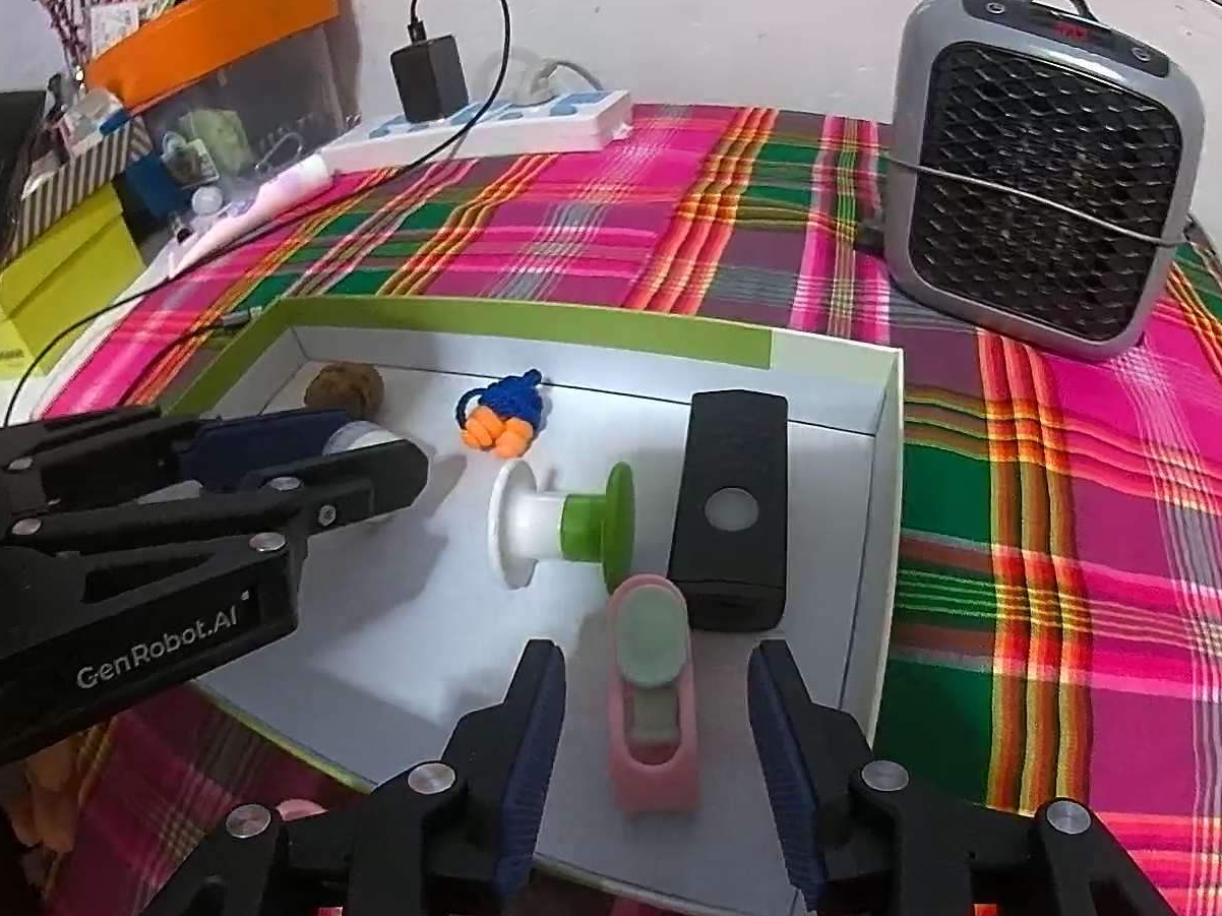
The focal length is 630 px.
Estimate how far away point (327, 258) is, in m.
0.310
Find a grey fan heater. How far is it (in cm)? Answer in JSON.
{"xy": [1047, 137], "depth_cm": 14.9}
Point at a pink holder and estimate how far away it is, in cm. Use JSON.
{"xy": [652, 767], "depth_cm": 11.2}
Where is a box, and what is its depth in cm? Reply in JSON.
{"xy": [409, 637], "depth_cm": 15.7}
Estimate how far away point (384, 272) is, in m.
0.283
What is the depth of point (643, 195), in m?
0.311
